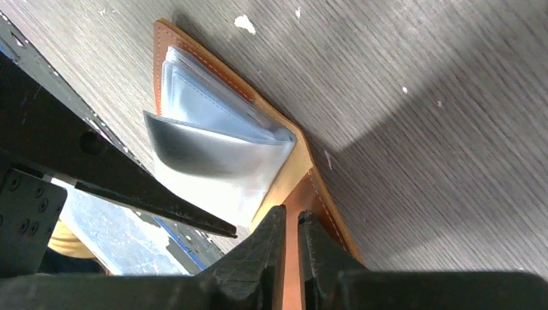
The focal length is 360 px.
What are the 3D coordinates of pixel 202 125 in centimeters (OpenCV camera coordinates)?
(-3.1, -1.3, 15.9)

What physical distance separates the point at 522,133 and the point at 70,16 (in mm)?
250

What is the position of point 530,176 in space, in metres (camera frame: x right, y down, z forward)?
(0.077, 0.006, 0.102)

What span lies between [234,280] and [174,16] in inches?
5.25

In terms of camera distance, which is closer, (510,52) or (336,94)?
(510,52)

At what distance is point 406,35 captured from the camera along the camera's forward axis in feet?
0.341

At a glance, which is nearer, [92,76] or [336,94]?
[336,94]

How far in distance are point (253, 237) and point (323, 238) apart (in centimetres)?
2.1

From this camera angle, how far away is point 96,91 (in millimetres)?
273

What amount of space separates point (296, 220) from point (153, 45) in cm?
11.7

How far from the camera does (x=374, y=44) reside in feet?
0.367

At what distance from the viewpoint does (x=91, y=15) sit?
0.215m

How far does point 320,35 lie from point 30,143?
0.094m

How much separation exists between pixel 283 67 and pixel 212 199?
0.080 meters

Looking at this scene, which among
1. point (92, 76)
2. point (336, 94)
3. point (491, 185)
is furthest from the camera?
point (92, 76)

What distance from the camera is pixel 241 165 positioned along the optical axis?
16.4 centimetres

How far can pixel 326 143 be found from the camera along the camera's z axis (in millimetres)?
149

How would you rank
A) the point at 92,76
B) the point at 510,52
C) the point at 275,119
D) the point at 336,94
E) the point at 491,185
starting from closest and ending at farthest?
the point at 510,52 < the point at 491,185 < the point at 336,94 < the point at 275,119 < the point at 92,76

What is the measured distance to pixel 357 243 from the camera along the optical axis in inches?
6.89

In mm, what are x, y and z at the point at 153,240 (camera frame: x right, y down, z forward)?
(-131, 94, 396)

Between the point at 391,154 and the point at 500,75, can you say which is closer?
the point at 500,75

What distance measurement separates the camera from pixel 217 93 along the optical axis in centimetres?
15.5

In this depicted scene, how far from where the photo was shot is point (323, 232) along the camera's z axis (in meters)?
0.109
